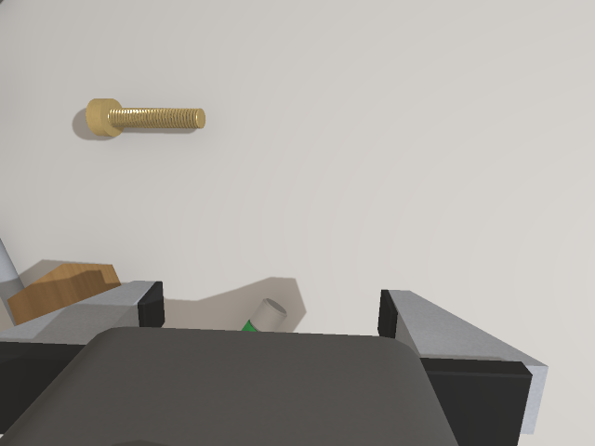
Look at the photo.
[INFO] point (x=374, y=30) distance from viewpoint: 196 mm
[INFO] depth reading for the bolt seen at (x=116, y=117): 207 mm
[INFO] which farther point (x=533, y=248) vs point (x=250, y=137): Point (x=250, y=137)
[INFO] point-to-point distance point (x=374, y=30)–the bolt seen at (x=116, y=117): 133 mm
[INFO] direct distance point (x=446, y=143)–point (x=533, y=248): 57 mm
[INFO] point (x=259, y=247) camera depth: 196 mm
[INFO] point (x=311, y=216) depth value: 192 mm
